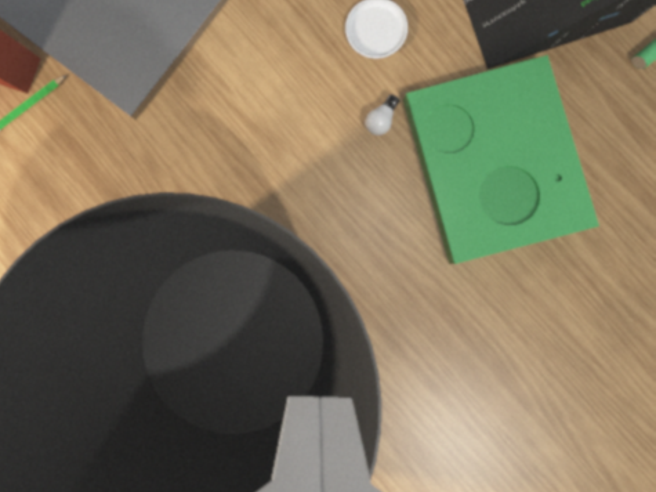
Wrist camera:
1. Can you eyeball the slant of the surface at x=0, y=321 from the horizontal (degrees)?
89
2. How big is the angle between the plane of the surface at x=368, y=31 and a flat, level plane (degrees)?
0
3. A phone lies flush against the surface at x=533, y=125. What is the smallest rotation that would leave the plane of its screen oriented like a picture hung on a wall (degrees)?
90
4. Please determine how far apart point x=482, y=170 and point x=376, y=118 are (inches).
4
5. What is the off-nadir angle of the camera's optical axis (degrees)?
1
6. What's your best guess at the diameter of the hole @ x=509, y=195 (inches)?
2
